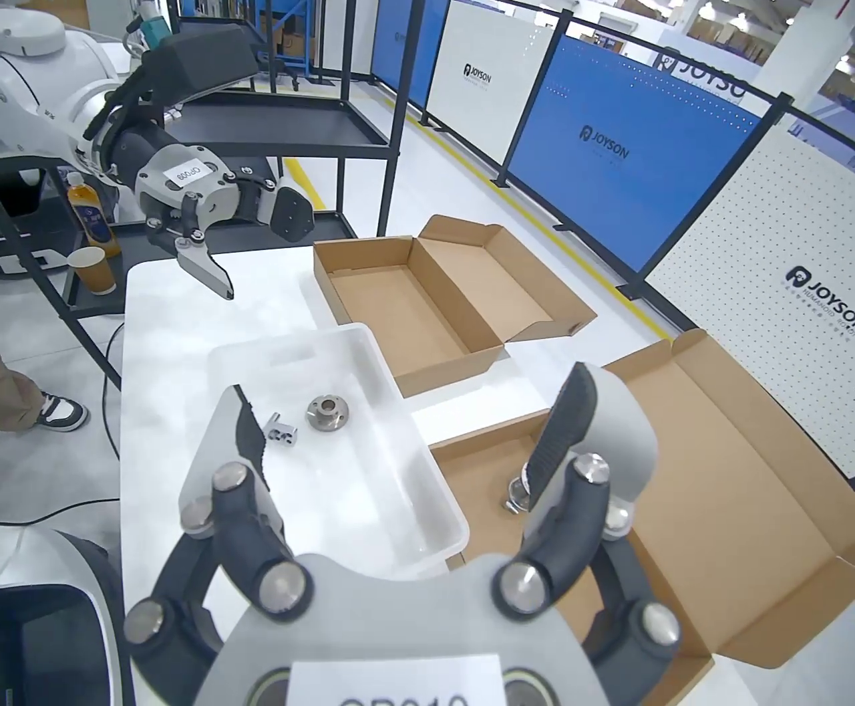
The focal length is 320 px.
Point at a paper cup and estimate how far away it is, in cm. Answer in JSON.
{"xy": [97, 271], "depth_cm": 69.5}
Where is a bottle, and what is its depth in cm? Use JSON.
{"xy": [91, 220], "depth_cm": 74.0}
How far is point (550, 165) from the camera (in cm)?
210.7
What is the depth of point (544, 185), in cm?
219.3
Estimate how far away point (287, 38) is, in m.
3.276
